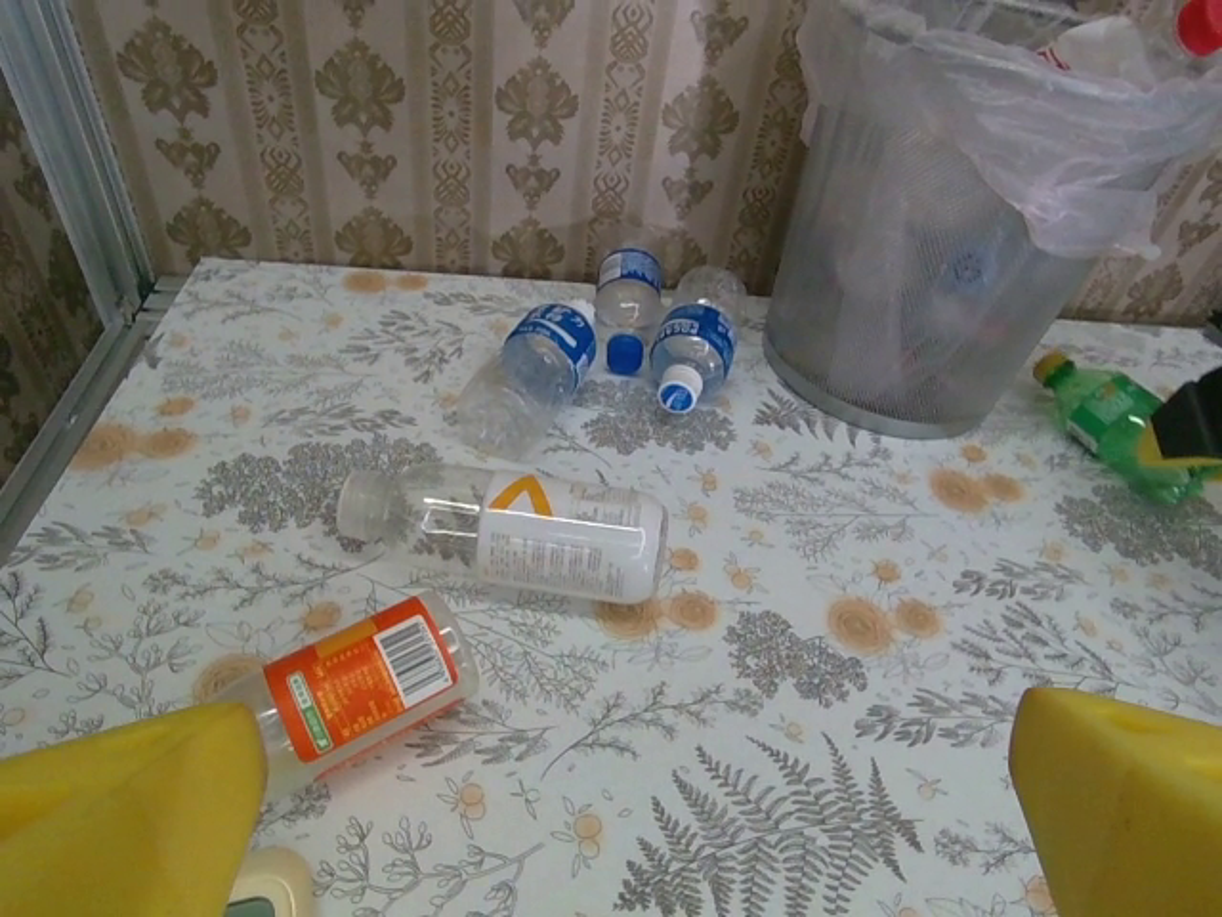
The white-labelled bottle @ (524,530) is the destination. Which way should the green bottle @ (1104,409) be pushed: left or right? left
Does the green bottle @ (1104,409) have to move farther from or closer to the camera to get to the white-labelled bottle @ (524,530)? closer
With the gripper camera view in mind, would the white-labelled bottle @ (524,530) be wider than 0.03 m? Yes
